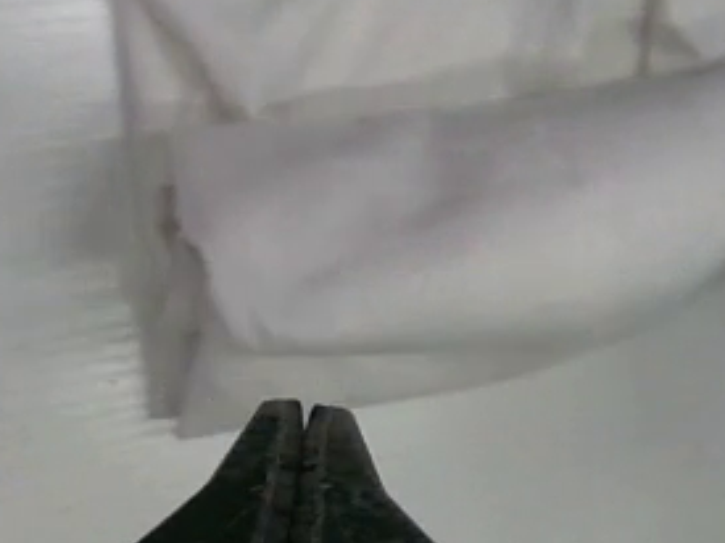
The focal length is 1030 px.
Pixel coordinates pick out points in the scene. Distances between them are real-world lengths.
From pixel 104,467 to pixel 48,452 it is 0.016 metres.
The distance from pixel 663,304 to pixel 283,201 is 0.110 metres.
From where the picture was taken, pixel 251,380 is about 0.275 metres away.
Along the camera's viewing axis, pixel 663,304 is 0.282 metres out.
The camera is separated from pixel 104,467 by 0.273 metres.
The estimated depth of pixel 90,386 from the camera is 0.268 metres.
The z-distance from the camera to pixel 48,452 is 0.265 metres.
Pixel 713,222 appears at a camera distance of 0.280 metres.
